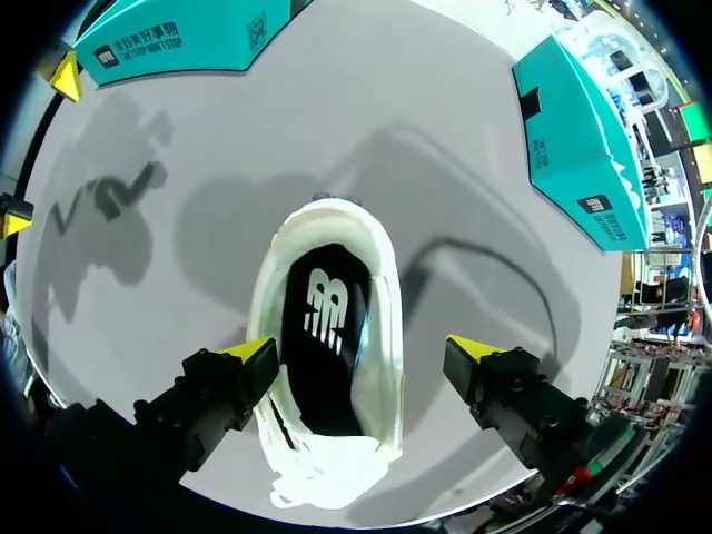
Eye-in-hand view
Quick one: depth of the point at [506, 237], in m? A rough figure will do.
0.25 m.
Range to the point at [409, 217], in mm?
219 mm from the camera.
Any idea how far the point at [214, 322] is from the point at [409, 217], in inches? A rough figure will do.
8 in or so.
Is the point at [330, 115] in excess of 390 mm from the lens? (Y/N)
N
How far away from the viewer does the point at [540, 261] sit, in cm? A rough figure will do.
26 cm from the camera.
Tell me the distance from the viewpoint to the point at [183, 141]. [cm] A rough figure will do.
Approximately 17 cm.
